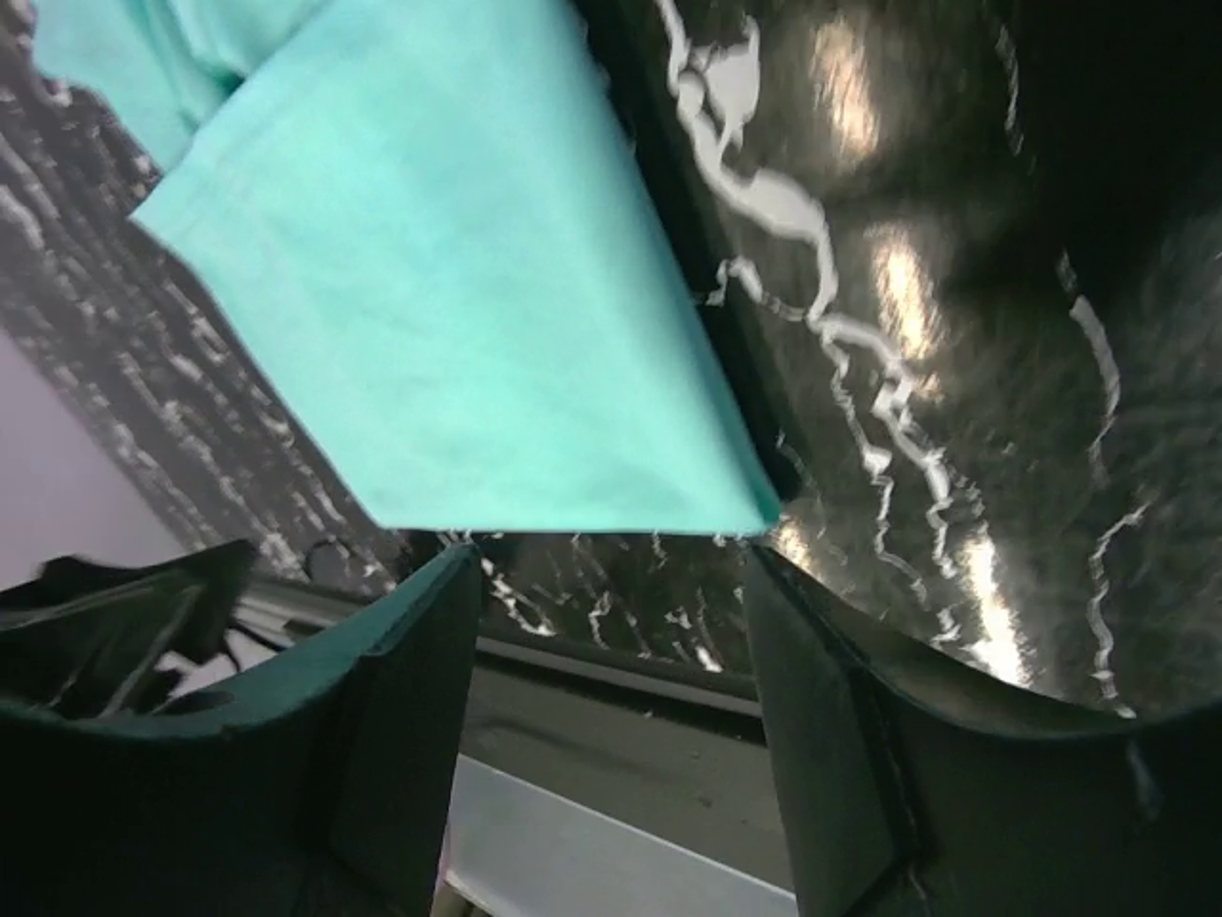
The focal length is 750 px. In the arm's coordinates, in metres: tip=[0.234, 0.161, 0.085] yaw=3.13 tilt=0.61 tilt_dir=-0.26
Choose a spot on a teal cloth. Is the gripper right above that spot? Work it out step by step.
Teal cloth: at (413, 214)
Going straight down, the gripper lands at: (777, 376)
Gap right in the picture ≈ -0.114 m
Gap up in the picture ≈ 0.024 m
Picture right, in the arm's axes = (cos(yaw), sin(yaw)) = (cos(3.13), sin(3.13)) = (-1.000, 0.012)
Picture up, in the arm's axes = (-sin(yaw), cos(yaw)) = (-0.012, -1.000)
Move = gap right × picture right + gap up × picture up = -0.114 × (-1.000, 0.012) + 0.024 × (-0.012, -1.000) = (0.114, -0.025) m
New position = tip + move = (0.234, 0.161) + (0.114, -0.025) = (0.348, 0.136) m
Distance to move = √(0.114² + (-0.025)²) = 0.117 m
Lined up (within 0.02 m)? 0.117 ≥ 0.02, so no
